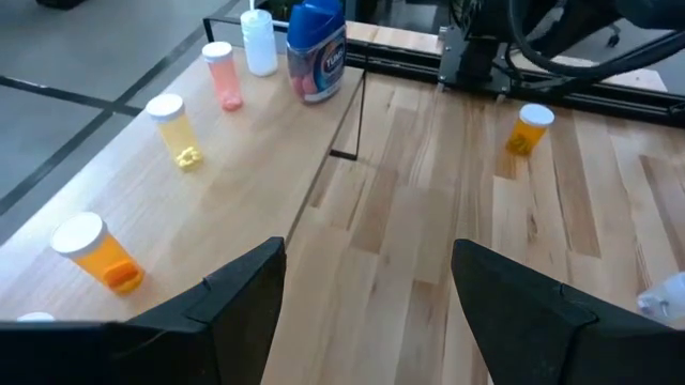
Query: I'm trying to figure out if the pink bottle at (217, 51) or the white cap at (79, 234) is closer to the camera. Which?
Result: Going with the white cap.
